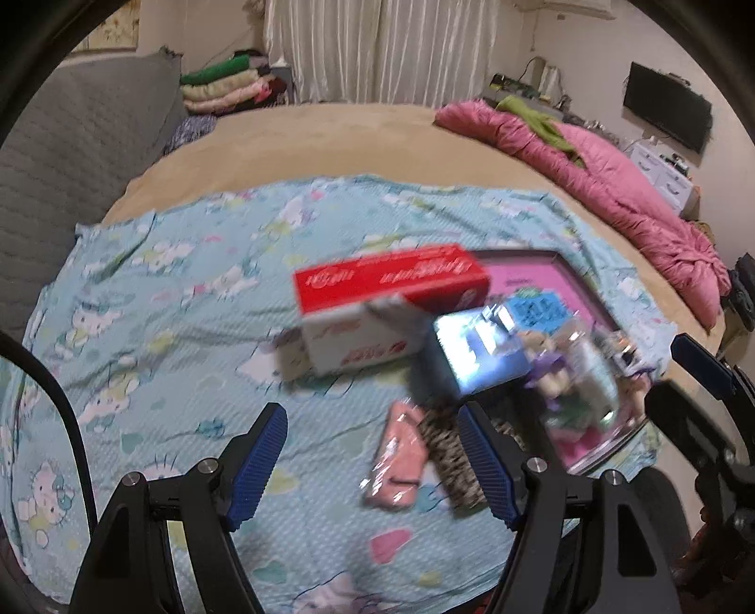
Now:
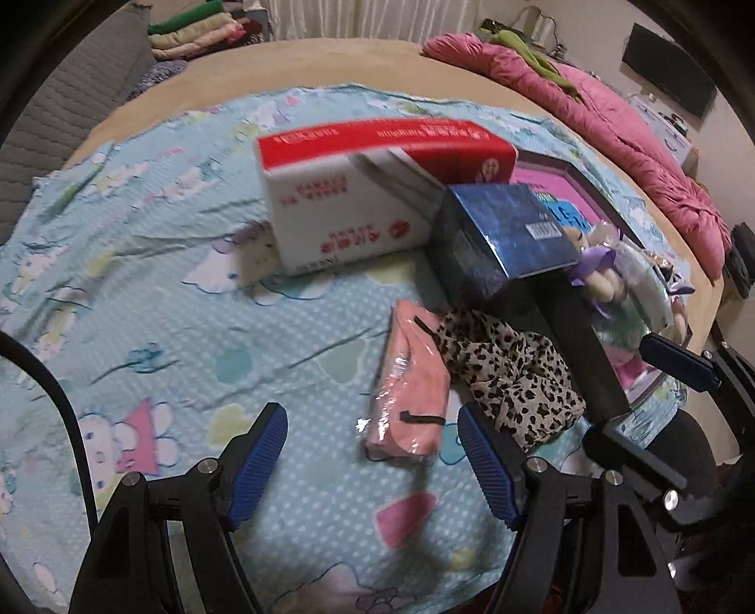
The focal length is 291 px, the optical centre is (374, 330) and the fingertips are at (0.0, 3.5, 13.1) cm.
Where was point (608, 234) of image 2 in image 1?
[575, 329]
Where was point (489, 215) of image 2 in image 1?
[460, 342]
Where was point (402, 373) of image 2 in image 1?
[393, 451]
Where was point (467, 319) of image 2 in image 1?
[443, 414]
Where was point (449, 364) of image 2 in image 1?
[426, 446]
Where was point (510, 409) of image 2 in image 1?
[464, 478]
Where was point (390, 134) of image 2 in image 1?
[390, 278]
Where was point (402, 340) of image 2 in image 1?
[395, 430]
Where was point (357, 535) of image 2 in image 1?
[357, 553]
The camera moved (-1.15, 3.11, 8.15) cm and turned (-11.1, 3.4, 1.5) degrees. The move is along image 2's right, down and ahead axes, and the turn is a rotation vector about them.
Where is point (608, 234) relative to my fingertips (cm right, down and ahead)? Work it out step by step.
Same point in image 1: (575, 329)
Lens distortion: too large to triangulate
Estimated depth ≈ 20.0 cm
Right of the camera ≈ 22.5 cm
Down from the camera ≈ -9.2 cm
Offset = (right, down, depth) − fingertips = (22.5, -9.2, 20.0) − (0.0, 3.5, 13.1) = (22.5, -12.7, 6.9) cm
Between the fingers? no
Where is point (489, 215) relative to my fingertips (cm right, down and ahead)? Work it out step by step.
Same point in image 1: (460, 342)
Lens distortion: too large to triangulate
Estimated depth ≈ 15.1 cm
Right of the camera ≈ 6.7 cm
Down from the camera ≈ -6.7 cm
Offset = (right, down, depth) − fingertips = (6.7, -6.7, 15.1) − (0.0, 3.5, 13.1) = (6.7, -10.2, 2.0) cm
Between the fingers? no
